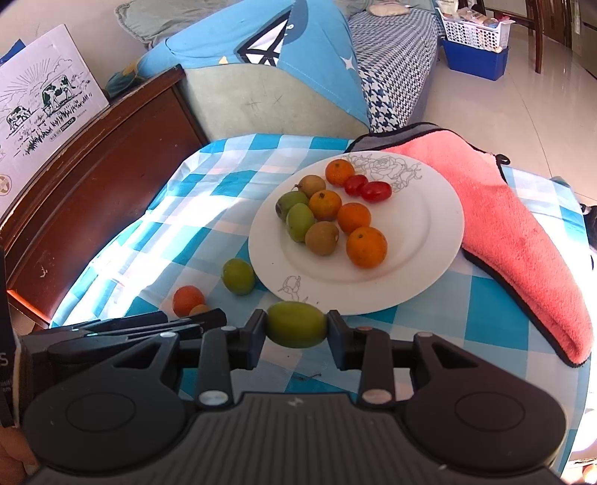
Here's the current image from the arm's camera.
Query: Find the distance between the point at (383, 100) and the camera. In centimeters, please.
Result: 39.9 cm
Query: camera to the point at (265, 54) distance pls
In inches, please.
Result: 12.3 in
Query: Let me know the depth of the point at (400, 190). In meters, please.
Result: 0.262 m
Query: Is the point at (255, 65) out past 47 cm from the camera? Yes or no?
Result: No
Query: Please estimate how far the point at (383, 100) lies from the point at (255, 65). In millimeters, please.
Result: 214 mm
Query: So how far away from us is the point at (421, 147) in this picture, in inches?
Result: 10.7 in
